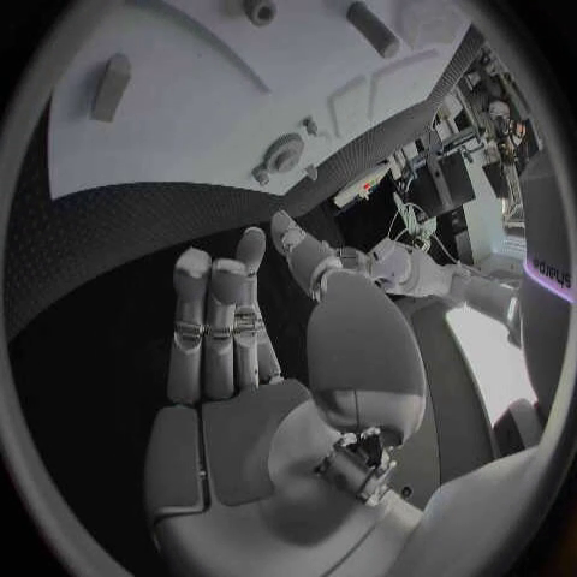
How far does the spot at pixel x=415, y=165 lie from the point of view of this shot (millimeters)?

778

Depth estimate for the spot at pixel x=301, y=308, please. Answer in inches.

46.6

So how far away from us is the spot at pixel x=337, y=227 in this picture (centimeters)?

240.0

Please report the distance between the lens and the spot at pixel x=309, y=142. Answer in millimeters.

209

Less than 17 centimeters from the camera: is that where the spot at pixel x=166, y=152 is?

Yes

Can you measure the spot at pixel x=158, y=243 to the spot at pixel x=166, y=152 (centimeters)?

15.3

